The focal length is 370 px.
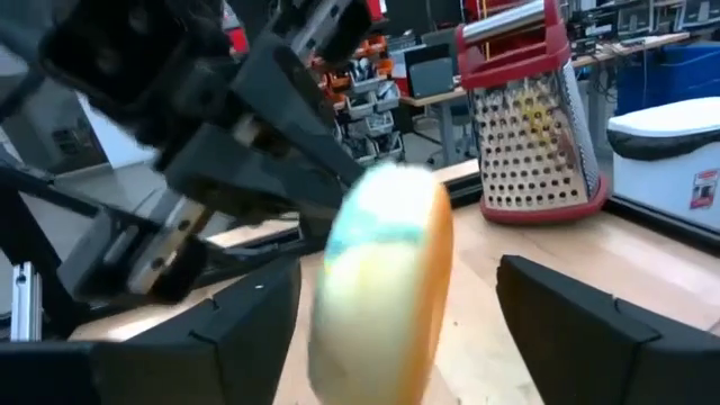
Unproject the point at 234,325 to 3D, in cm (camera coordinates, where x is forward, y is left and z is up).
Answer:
(6.5, 2.3, -2.1)

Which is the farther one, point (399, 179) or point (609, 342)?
point (399, 179)

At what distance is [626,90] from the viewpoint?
8.333 feet

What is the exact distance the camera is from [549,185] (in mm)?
438

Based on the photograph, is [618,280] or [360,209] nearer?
[360,209]

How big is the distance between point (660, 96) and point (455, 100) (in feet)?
4.453

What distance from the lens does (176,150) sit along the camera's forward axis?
0.482 feet

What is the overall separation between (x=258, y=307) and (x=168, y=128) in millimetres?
108

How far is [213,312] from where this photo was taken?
0.068 metres

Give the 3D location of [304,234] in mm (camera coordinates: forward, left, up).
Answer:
(552, 87, -44)

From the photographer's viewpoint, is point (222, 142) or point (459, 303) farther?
point (459, 303)

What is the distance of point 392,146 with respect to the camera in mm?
2219

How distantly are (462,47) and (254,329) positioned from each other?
0.448 m

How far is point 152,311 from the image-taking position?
491 mm

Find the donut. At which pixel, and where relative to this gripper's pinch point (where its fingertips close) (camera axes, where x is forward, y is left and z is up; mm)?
(383,280), offset (-28, 6, 2)

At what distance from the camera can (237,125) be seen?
0.497ft

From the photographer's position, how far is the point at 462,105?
2.415m

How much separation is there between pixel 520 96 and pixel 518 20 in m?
0.081
